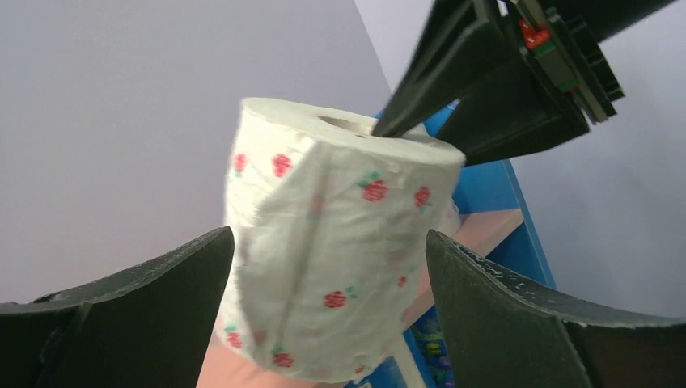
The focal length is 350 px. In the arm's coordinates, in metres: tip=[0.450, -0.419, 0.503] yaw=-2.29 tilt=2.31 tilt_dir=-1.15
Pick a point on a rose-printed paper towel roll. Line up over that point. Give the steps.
Rose-printed paper towel roll: pixel (339, 191)
Where the gripper would land: (340, 265)
Error right in the image: about 0.013 m
Error up in the image: about -0.014 m, ignoring height (the point only appears above the landing spot because of the viewpoint)
Image right, in the arm's axes = (cos(yaw), sin(yaw)) = (cos(-2.29), sin(-2.29)) = (-0.659, -0.752)
Image up, in the arm's axes = (-sin(yaw), cos(yaw)) = (0.752, -0.659)
Move = error right * image right + error up * image up = 0.013 * (-0.659, -0.752) + (-0.014) * (0.752, -0.659) = (-0.019, -0.001) m
Target = tip + move = (0.450, -0.419) + (-0.019, -0.001) = (0.431, -0.420) m
Distance to move = sqrt((-0.019)^2 + (-0.001)^2) = 0.019 m
Lined up to begin with (within 0.02 m)? 0.019 < 0.02, so yes
